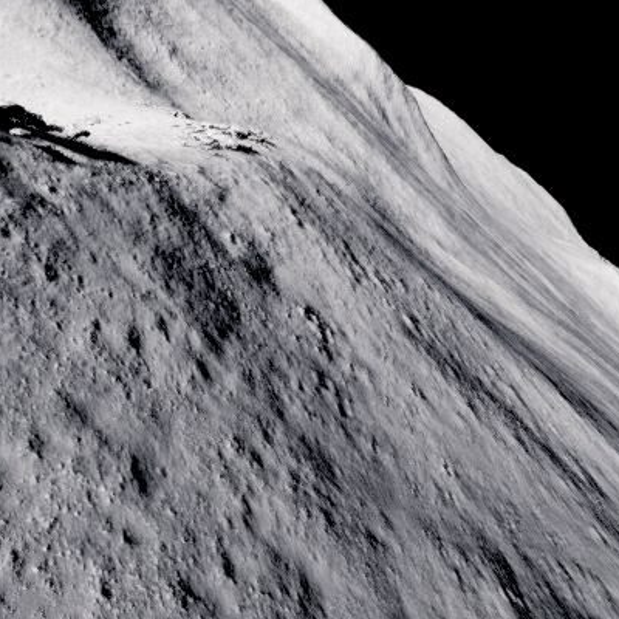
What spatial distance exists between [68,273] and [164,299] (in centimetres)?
280

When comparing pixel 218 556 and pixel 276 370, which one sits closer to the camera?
pixel 218 556

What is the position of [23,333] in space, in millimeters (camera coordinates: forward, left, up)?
(9774, 5909, -517)

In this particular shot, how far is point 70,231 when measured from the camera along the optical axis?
1362 centimetres

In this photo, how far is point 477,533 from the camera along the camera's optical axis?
1585cm

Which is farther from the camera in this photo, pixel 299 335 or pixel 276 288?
pixel 276 288

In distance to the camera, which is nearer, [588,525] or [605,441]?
[588,525]

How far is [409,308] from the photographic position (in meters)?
31.3

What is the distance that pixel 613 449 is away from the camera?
132 ft

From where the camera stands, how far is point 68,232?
44.4 ft

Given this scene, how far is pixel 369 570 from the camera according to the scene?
36.8 ft

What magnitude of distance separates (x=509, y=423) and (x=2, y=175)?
84.6 ft

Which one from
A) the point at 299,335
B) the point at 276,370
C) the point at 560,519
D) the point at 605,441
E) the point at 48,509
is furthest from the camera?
the point at 605,441

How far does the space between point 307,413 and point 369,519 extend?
3.46 m

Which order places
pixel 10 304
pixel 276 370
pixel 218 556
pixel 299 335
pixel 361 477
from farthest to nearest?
1. pixel 299 335
2. pixel 276 370
3. pixel 361 477
4. pixel 10 304
5. pixel 218 556

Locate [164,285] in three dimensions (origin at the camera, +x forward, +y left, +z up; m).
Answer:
(14.76, 4.39, 0.67)

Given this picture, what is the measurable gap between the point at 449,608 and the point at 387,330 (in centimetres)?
1484

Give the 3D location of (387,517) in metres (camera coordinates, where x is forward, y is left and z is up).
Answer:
(13.28, -2.12, -5.75)

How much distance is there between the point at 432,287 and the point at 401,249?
6134 millimetres

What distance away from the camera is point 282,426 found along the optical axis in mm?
13303

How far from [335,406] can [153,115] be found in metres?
46.7

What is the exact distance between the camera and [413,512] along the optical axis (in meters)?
14.4

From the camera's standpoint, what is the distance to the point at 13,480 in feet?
23.9
